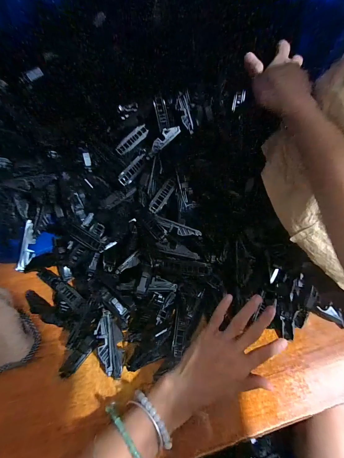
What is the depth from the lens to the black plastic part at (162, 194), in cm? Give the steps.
Edges: (174, 180), (151, 213)
Real span across the view ≈ 6.6 cm
Span in pixels = √((174 − 151)² + (213 − 180)²) = 40 px
Focal length ≈ 220 px
Distance from the camera = focal length × real span ÷ span in pixels = 220 × 6.6 ÷ 40 = 36.3 cm
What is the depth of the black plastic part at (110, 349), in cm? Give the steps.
Edges: (106, 310), (112, 378)
Real span across the view ≈ 9.4 cm
Span in pixels = √((112 − 106)² + (378 − 310)²) = 68 px
Distance from the camera = focal length × real span ÷ span in pixels = 220 × 9.4 ÷ 68 = 30.4 cm
